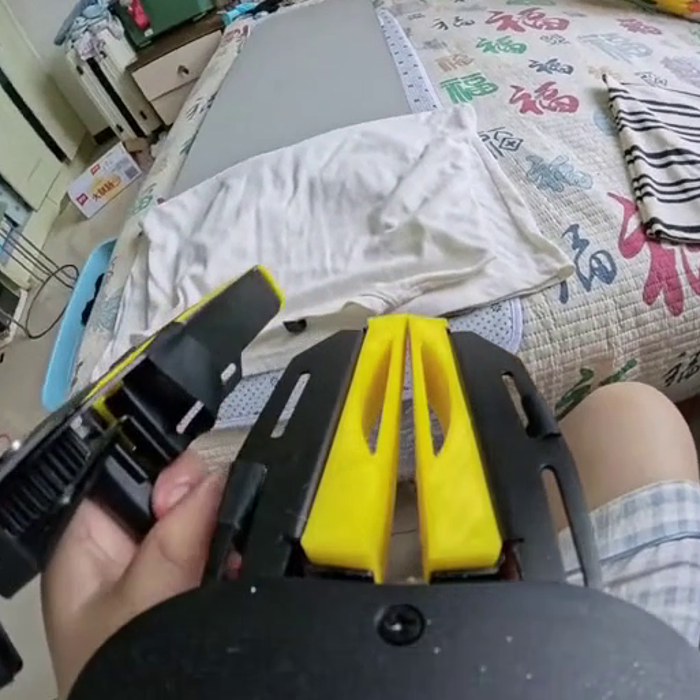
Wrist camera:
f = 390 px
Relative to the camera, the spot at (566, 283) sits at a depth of 35 cm.
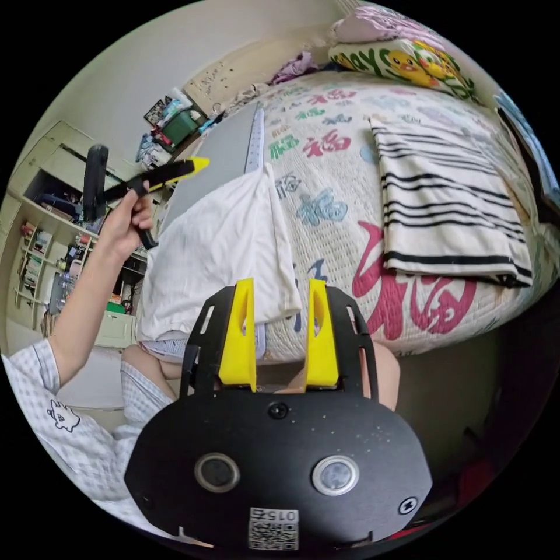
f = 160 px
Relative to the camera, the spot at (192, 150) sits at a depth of 117 cm.
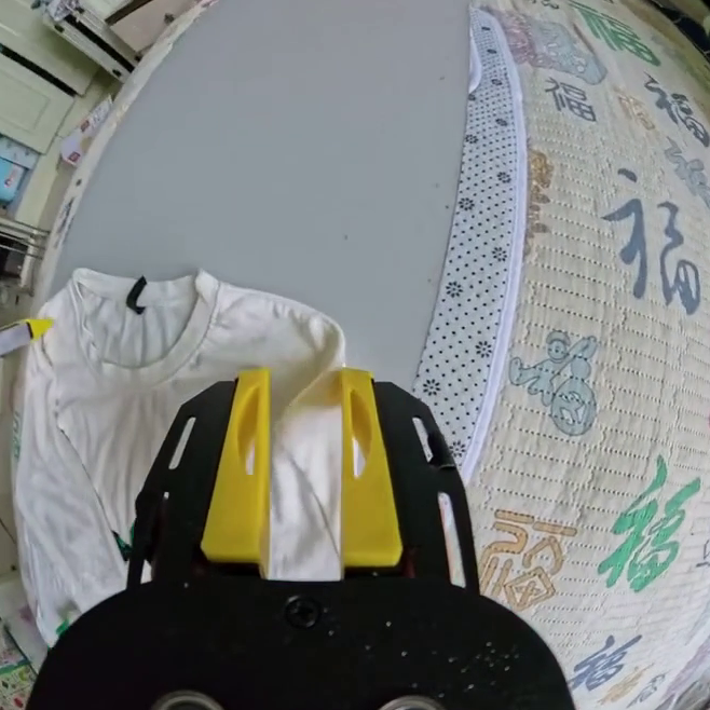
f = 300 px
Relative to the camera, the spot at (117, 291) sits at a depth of 24 cm.
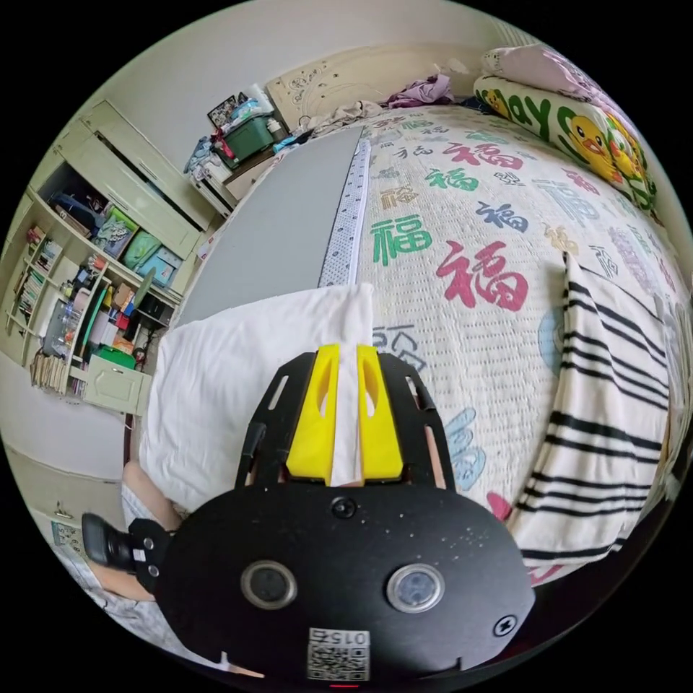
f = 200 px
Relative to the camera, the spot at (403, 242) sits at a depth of 27 cm.
